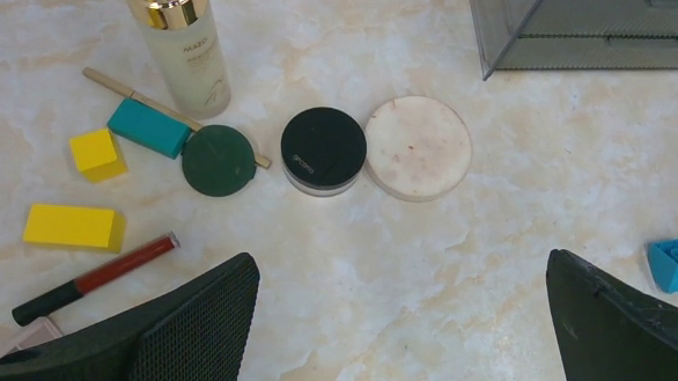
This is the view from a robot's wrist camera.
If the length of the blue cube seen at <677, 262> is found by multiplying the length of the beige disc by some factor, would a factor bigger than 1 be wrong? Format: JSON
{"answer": "yes"}
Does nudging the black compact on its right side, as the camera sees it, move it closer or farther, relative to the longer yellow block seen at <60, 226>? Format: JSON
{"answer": "closer"}
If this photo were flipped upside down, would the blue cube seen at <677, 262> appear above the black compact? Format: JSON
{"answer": "yes"}
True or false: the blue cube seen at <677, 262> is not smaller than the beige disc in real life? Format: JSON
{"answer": "false"}
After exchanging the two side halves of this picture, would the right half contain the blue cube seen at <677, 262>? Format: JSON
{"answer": "no"}
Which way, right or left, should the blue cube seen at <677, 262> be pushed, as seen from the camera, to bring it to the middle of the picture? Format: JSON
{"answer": "left"}
